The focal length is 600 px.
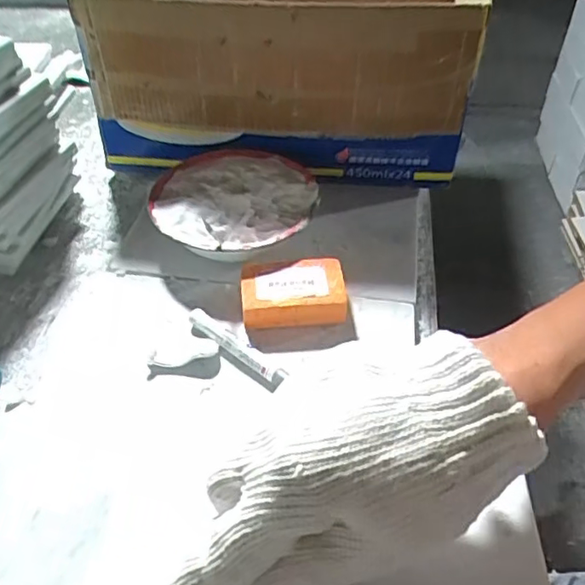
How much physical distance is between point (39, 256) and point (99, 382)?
0.203 m

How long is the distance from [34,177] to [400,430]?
54.0 centimetres

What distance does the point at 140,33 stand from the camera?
24.49 inches

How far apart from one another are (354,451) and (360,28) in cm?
53.0

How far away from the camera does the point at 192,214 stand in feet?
1.920

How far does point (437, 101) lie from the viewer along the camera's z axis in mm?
621

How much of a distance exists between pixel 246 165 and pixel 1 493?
1.465 ft

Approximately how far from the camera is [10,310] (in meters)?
0.583

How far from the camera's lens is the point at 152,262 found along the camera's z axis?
60.9 centimetres

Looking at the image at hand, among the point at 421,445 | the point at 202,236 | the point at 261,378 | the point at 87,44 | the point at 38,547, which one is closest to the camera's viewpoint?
the point at 421,445

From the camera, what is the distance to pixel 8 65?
0.566 m

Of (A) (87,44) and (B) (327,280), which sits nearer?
(B) (327,280)

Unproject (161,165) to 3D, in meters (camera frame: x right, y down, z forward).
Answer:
(-0.161, -0.156, 0.737)

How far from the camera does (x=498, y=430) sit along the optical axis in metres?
0.208

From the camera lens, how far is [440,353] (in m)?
0.232

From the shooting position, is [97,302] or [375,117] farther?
[375,117]

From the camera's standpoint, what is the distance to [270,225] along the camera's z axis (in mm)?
592

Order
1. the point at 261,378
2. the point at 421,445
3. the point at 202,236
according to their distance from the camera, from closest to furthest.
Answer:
the point at 421,445 < the point at 261,378 < the point at 202,236

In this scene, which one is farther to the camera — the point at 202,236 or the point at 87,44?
the point at 87,44

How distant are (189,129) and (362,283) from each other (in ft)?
0.943

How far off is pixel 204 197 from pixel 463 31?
0.293m

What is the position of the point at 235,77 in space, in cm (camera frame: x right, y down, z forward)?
(-6.0, -22.8, 63.5)

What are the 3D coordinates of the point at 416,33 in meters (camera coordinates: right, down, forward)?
(0.121, -0.252, 0.583)
